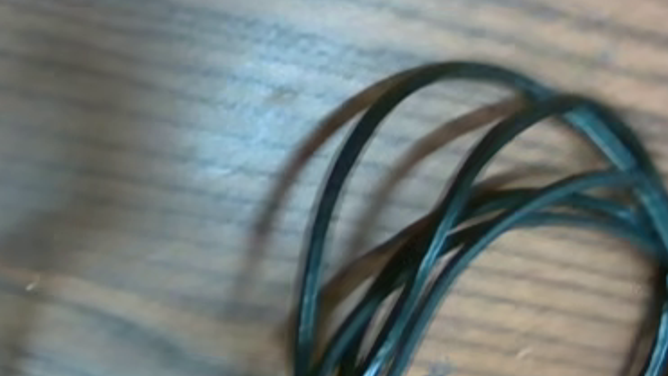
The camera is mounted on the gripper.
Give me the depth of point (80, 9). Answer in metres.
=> I'd say 0.129m.
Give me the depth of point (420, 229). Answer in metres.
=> I'd say 0.160m.
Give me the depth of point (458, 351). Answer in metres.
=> I'd say 0.167m.
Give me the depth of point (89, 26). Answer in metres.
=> I'd say 0.130m.
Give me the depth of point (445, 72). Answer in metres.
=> I'd say 0.158m.
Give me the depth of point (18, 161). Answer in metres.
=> I'd say 0.128m.
